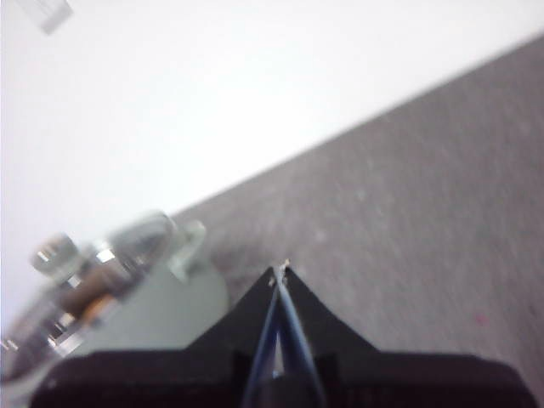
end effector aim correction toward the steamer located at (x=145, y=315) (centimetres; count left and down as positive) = 12.5, 15.9
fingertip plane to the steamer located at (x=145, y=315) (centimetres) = 18.5
